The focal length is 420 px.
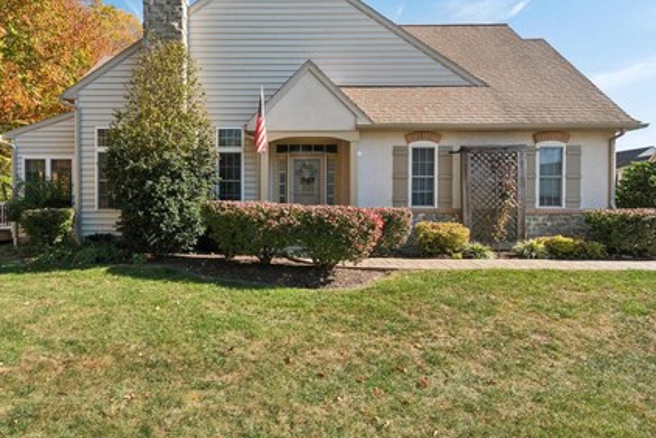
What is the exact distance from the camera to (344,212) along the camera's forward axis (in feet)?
24.1

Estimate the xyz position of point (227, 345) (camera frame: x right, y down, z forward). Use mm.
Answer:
(-1178, 1462, 4784)

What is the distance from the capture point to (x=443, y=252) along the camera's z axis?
10327mm

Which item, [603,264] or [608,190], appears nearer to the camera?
[603,264]

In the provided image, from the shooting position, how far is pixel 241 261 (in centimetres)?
850

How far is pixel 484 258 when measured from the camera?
10121 mm

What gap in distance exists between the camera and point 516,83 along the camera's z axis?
1281 centimetres

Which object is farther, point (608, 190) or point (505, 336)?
point (608, 190)

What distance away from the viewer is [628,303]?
22.7 ft

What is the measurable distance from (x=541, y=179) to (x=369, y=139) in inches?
187

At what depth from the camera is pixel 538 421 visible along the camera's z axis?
395 cm

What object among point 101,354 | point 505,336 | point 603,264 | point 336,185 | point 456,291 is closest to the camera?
point 101,354

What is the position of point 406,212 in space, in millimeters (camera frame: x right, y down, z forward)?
(1544, -154, 8744)

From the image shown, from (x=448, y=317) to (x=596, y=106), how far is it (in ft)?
30.2

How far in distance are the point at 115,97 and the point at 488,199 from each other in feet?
33.3

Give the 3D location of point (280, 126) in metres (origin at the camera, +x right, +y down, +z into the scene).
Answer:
(-1.24, -2.35, 10.44)

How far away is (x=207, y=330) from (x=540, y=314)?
464 centimetres

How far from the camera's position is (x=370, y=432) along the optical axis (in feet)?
11.7

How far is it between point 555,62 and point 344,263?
10295mm

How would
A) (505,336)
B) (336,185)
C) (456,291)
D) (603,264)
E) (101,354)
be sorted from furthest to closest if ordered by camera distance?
(336,185)
(603,264)
(456,291)
(505,336)
(101,354)

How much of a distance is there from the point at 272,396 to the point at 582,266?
781cm

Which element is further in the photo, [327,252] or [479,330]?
[327,252]

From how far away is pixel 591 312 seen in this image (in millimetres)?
6535
